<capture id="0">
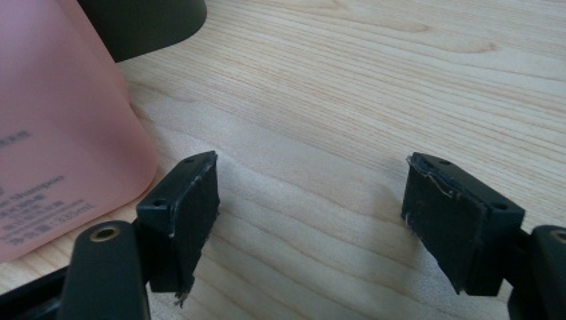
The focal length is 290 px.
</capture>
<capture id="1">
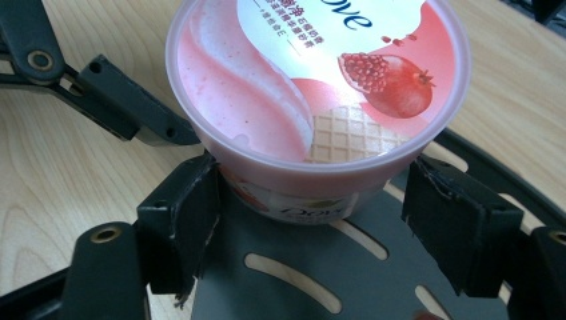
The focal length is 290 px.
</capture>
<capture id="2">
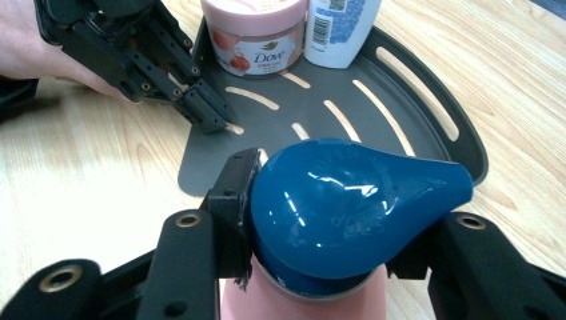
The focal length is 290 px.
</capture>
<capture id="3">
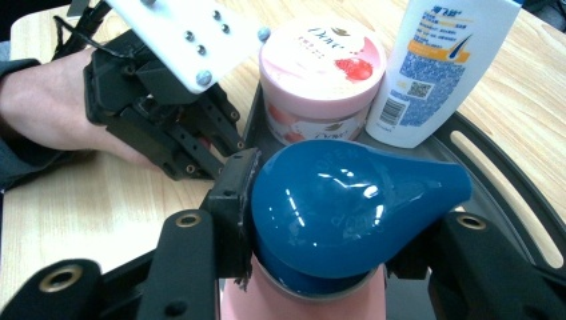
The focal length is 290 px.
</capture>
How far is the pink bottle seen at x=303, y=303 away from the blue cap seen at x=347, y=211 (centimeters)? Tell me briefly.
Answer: Around 3.4 cm.
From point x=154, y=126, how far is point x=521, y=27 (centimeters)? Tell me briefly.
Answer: They're about 43.2 cm apart.
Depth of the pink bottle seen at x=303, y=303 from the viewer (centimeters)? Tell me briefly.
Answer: Roughly 8.0 cm.
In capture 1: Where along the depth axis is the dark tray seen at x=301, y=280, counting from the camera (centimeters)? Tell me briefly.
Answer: About 15.5 cm.
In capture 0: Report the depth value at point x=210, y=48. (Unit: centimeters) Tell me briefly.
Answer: I'd say 14.6 cm.
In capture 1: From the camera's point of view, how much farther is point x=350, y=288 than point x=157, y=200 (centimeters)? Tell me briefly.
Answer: Looks like 8.9 cm.
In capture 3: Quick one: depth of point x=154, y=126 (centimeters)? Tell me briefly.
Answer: Point x=154, y=126 sits about 16.6 cm away.
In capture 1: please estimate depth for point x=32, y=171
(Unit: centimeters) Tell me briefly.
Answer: Its depth is about 17.6 cm.
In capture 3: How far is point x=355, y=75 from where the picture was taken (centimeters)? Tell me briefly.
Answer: 20.6 cm from the camera.
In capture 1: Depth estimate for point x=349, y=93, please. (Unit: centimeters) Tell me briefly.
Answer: Its depth is about 7.2 cm.
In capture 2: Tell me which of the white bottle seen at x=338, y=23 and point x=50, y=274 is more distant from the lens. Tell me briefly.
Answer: the white bottle seen at x=338, y=23
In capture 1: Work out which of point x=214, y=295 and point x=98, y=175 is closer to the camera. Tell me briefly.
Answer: Point x=214, y=295 is the nearer one.
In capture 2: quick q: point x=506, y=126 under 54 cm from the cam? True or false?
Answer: True
